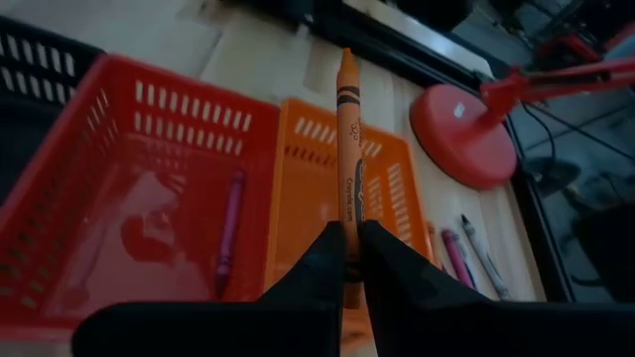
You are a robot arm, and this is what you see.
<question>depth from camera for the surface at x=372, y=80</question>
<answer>The estimated depth of the surface at x=372, y=80 from the camera is 398 mm.</answer>
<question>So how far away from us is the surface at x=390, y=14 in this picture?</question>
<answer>The camera depth at the surface at x=390, y=14 is 510 mm.</answer>
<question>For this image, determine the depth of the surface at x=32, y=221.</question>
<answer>In this image, the depth of the surface at x=32, y=221 is roughly 144 mm.</answer>
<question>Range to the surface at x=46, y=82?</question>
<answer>Judging by eye, the surface at x=46, y=82 is 200 mm from the camera.</answer>
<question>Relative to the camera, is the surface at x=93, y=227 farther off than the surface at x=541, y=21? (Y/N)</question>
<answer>N.</answer>
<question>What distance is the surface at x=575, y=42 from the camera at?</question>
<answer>The z-distance from the camera to the surface at x=575, y=42 is 3174 mm.</answer>
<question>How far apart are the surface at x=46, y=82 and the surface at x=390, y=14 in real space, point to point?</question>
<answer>Going straight from the surface at x=46, y=82 to the surface at x=390, y=14 covers 467 mm.</answer>
